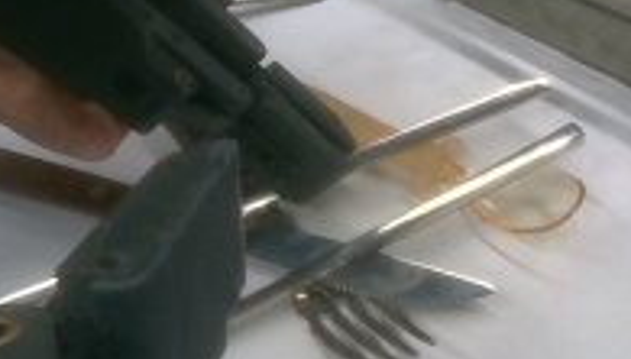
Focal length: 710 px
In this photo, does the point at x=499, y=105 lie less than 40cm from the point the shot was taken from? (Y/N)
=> Y
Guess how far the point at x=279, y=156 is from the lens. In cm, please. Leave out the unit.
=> 22.2
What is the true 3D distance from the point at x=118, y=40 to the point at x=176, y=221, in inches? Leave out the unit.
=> 4.3
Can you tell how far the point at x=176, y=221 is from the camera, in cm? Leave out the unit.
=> 7.9
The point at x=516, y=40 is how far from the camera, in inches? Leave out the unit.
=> 11.3
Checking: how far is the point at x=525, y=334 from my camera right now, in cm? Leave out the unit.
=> 20.0
